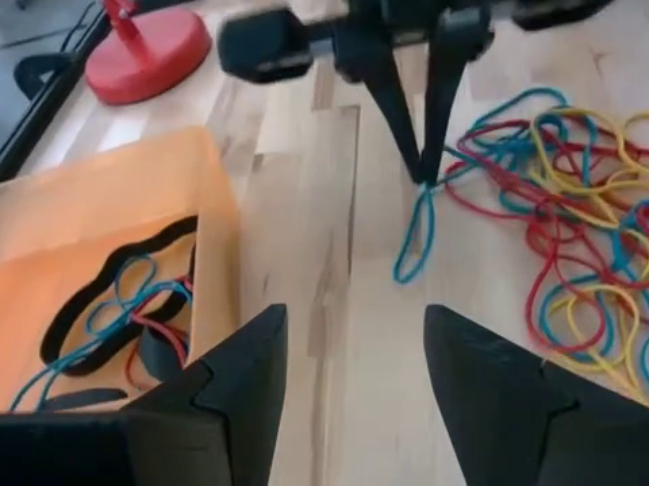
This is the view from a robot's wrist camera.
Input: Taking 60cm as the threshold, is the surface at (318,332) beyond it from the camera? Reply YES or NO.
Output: NO.
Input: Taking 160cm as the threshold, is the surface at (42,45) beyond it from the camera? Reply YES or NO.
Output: YES.
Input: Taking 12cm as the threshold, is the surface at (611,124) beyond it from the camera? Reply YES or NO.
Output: YES.
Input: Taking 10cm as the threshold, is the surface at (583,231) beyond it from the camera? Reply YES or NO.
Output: YES.
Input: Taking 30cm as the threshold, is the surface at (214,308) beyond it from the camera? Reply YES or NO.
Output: NO.
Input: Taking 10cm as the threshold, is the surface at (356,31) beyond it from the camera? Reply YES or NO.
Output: YES.
